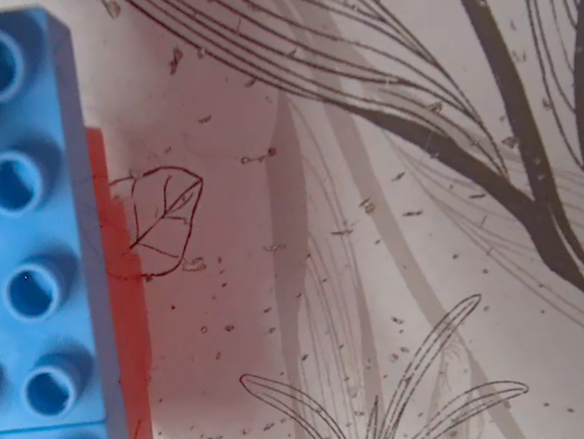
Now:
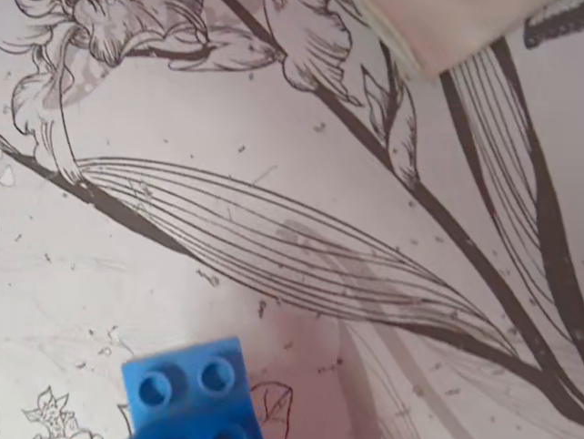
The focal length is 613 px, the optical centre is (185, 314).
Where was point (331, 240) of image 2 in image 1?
out of view
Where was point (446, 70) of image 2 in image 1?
out of view
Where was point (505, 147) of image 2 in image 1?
out of view
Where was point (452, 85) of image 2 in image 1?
out of view
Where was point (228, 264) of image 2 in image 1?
out of view
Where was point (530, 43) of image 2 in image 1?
out of view
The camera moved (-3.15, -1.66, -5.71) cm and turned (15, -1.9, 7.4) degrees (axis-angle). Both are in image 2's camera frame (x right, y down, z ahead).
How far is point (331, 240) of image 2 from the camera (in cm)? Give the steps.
Match in image 1: out of view, so can't triangulate
Depth ≈ 23.3 cm
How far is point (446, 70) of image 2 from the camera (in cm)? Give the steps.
Match in image 1: out of view, so can't triangulate
Depth ≈ 22.4 cm
